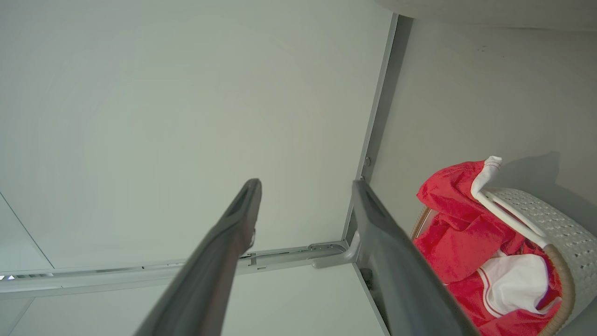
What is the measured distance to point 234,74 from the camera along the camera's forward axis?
63.4 cm

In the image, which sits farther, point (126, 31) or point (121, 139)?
point (121, 139)

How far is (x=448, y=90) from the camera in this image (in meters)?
0.56

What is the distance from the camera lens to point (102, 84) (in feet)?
1.87

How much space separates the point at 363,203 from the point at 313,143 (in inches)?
28.33

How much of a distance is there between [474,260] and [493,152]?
24.4 centimetres

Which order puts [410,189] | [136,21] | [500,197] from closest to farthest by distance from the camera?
[500,197]
[136,21]
[410,189]

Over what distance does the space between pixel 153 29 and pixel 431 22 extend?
0.72 metres

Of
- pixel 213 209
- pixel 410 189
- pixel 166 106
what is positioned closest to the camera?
pixel 166 106

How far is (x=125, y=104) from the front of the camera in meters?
0.61

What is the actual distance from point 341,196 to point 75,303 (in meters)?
1.06

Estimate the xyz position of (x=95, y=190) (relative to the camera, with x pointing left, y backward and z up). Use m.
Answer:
(0.669, -0.713, -0.018)

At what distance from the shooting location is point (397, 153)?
773 millimetres

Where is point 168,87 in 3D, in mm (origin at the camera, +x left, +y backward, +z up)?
(364, -615, 269)

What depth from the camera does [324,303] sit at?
32.11 inches

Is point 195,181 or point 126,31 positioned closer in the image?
point 126,31

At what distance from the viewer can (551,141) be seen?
13.98 inches

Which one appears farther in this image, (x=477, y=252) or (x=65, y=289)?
(x=65, y=289)

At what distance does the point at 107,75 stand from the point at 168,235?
1.916 feet

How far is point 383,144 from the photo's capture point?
856mm

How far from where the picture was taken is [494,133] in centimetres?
45.1

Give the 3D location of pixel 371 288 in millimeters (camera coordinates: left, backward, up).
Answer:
(-296, -943, -436)

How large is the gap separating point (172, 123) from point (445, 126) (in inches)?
29.78
